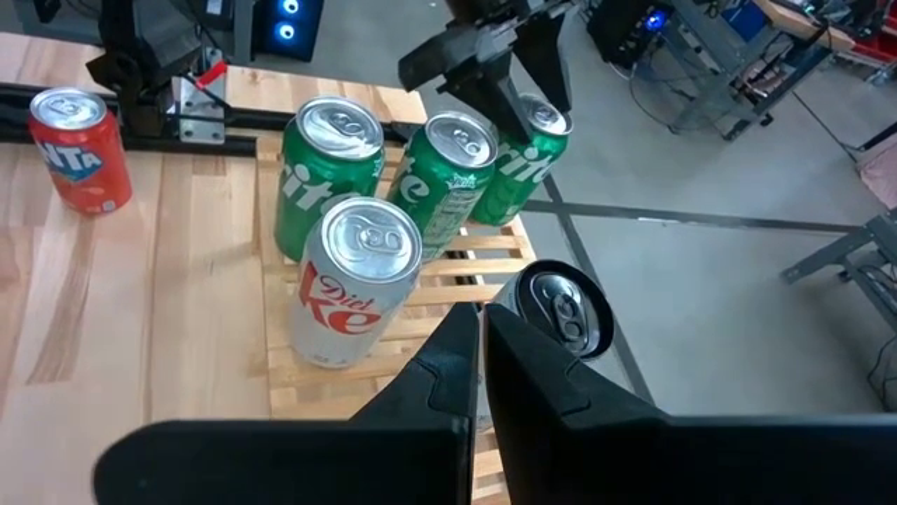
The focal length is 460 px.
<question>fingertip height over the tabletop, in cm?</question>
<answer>39.2</answer>
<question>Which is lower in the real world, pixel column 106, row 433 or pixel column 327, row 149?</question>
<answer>pixel column 106, row 433</answer>
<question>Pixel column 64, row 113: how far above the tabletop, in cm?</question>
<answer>12.3</answer>
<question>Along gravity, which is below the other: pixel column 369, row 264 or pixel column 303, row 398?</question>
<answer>pixel column 303, row 398</answer>
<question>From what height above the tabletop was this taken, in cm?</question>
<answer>48.0</answer>
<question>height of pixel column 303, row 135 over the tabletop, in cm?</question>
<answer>28.8</answer>
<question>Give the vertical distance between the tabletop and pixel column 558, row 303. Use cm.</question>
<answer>32.1</answer>
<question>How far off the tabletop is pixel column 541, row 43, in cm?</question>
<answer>32.5</answer>
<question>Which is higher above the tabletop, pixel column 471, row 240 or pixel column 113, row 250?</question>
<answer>pixel column 471, row 240</answer>
